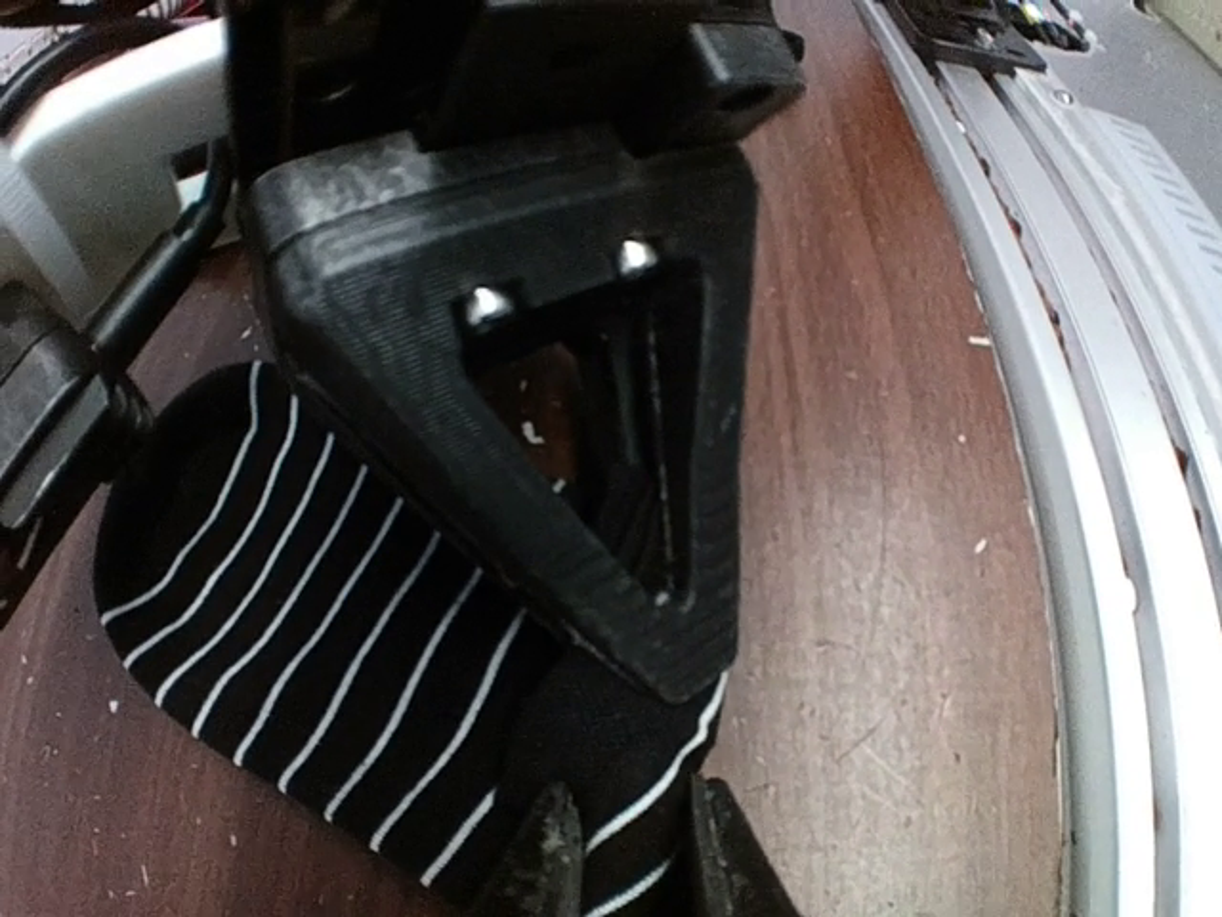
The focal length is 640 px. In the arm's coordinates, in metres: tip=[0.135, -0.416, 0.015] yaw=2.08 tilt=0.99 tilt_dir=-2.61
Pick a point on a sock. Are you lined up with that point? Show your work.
Sock: pixel (291, 612)
Going straight down, the gripper lands at: (633, 804)
Offset right in the picture ~ -0.067 m
Offset up in the picture ~ 0.032 m
Picture right, in the arm's axes = (cos(yaw), sin(yaw)) = (cos(2.08), sin(2.08)) = (-0.487, 0.873)
Picture up, in the arm's axes = (-sin(yaw), cos(yaw)) = (-0.873, -0.487)
Move = offset right * picture right + offset up * picture up = -0.067 * (-0.487, 0.873) + 0.032 * (-0.873, -0.487) = (0.005, -0.074) m
Target = tip + move = (0.135, -0.416) + (0.005, -0.074) = (0.140, -0.490) m
Distance to move = sqrt(0.005**2 + (-0.074)**2) = 0.074 m
Lined up (within 0.02 m)? 0.074 >= 0.02, so no
